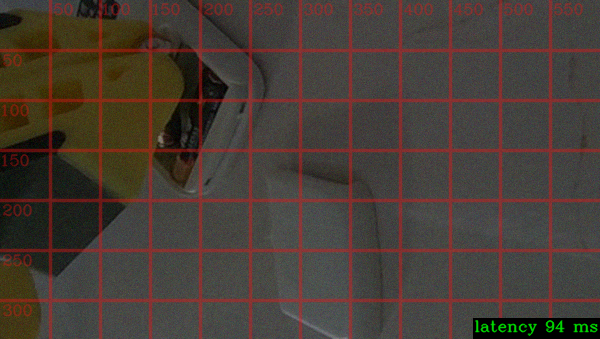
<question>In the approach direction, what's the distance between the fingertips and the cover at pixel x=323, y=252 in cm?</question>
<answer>6.0 cm from the fingertips.</answer>
